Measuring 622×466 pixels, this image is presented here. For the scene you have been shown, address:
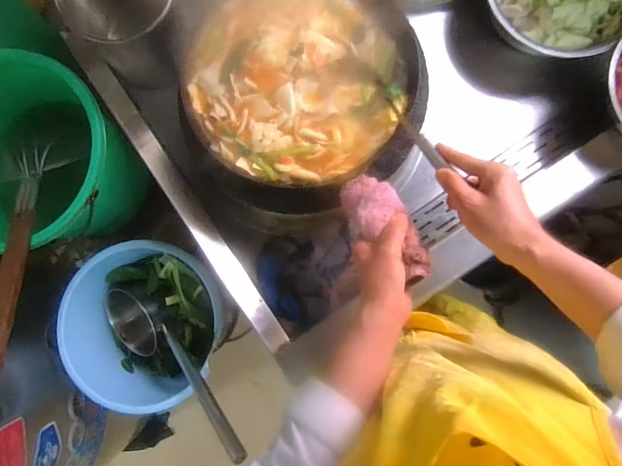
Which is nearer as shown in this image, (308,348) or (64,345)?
(308,348)

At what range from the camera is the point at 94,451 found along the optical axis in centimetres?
85.2

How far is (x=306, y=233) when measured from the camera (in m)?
0.707

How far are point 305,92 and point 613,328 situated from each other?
469 mm

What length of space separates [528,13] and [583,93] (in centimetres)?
15.9

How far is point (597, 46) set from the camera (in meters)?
0.656

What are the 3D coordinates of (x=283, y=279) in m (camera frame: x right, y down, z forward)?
(-0.049, 0.080, 0.684)

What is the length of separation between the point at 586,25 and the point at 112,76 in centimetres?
81.4

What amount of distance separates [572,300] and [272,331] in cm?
43.0

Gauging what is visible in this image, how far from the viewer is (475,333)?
2.005 ft

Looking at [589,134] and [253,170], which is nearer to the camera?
[253,170]

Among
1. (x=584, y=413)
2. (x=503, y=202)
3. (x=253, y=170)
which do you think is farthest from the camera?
(x=253, y=170)

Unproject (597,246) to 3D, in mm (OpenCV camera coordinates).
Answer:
(817, 40, 1192)

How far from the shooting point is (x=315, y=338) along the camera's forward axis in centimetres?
63.6

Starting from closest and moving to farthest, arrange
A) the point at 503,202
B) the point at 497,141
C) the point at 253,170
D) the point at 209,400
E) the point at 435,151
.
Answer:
the point at 503,202 → the point at 435,151 → the point at 253,170 → the point at 209,400 → the point at 497,141

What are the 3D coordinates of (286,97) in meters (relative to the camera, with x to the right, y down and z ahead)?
(-0.038, -0.206, 0.599)

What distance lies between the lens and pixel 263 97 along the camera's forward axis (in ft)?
1.993

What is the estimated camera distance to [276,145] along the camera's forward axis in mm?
598

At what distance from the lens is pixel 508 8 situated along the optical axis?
2.158 feet

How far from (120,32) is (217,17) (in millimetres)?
298

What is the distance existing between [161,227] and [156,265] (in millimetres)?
317

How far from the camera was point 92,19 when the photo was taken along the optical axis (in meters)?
0.669

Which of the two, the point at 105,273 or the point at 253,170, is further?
the point at 105,273
